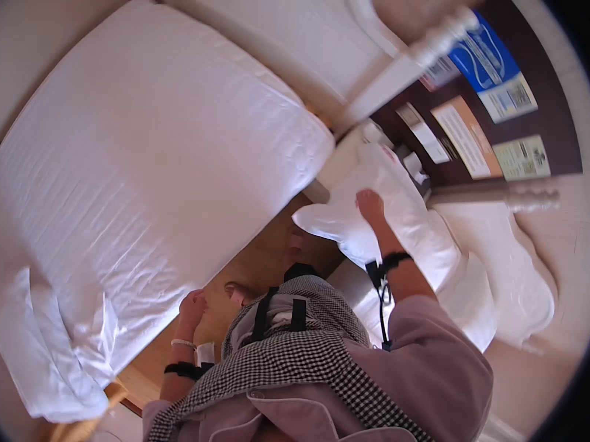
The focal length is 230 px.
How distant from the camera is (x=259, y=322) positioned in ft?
1.558

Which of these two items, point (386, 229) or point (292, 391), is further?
point (386, 229)

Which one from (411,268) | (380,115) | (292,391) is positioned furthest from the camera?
(380,115)

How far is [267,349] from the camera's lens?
0.838ft

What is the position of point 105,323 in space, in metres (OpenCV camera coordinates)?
(-0.699, 0.409, 0.563)

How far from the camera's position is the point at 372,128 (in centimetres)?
85.4

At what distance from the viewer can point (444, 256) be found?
2.627ft

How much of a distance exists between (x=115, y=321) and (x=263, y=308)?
0.616 m

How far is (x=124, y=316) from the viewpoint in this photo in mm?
604

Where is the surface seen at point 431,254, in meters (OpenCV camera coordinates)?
(0.534, 0.133, 0.759)

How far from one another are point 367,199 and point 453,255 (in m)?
0.644

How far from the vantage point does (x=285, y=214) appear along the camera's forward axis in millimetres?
1311

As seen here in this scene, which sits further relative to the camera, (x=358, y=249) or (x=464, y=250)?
(x=464, y=250)

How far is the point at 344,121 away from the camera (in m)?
0.914

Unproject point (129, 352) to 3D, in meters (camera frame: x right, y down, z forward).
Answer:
(-0.634, 0.544, 0.600)

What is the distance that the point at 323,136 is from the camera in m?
0.785

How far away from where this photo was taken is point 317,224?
826mm

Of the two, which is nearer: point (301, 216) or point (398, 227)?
point (398, 227)

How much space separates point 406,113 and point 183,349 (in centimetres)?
98.0

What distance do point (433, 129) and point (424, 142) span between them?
0.089 meters

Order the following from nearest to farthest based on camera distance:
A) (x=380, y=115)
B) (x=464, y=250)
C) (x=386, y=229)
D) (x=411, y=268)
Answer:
(x=411, y=268)
(x=386, y=229)
(x=380, y=115)
(x=464, y=250)

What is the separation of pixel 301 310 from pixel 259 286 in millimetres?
814

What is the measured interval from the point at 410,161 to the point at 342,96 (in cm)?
38.6
